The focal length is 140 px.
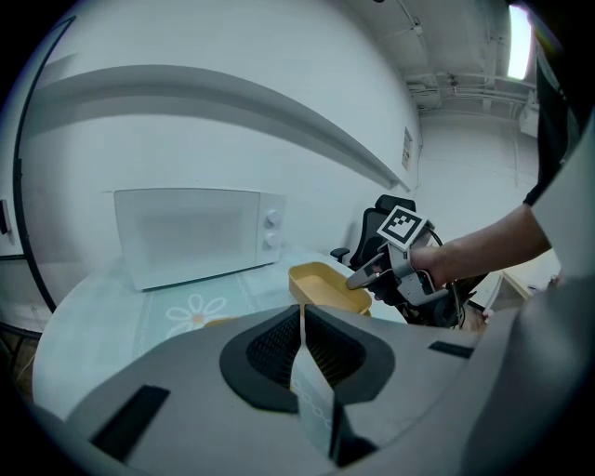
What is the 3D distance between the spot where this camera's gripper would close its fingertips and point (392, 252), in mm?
168

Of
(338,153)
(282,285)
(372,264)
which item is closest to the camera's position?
(372,264)

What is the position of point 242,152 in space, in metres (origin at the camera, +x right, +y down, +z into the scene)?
(-0.289, -0.428, 0.617)

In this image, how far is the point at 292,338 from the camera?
0.086 m

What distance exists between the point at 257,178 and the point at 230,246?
488 millimetres

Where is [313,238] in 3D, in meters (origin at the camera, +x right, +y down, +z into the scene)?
(0.115, 0.015, 1.115)

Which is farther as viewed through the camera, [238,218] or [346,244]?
[346,244]

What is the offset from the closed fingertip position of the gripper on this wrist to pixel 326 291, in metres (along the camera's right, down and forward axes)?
(0.055, 0.073, 0.198)

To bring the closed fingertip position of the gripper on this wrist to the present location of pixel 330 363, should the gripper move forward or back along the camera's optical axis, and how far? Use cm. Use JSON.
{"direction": "back", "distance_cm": 4.2}

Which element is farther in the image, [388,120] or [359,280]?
[388,120]

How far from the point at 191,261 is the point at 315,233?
90.4 cm

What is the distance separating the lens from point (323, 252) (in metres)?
1.241

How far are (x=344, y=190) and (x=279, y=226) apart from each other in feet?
2.990

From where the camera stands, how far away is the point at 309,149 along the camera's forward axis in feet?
2.719

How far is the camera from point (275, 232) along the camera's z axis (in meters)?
0.459

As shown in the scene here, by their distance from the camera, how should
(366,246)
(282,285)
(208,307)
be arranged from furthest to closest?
1. (366,246)
2. (282,285)
3. (208,307)

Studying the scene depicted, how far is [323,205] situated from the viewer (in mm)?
1064

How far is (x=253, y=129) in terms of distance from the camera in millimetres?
604

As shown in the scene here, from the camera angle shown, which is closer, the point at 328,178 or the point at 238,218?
the point at 238,218

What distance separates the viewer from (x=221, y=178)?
604mm

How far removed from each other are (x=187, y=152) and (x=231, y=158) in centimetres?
21.3

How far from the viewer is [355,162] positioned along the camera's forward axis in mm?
1136

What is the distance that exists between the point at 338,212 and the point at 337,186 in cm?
23.0

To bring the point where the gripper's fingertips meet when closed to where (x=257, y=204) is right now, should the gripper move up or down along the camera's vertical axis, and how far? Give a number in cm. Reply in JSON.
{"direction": "up", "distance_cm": 14.4}

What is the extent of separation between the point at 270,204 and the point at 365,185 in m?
1.284

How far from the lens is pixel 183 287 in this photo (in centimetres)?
30.2

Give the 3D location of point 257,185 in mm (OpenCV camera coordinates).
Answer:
(-231, -280, 722)
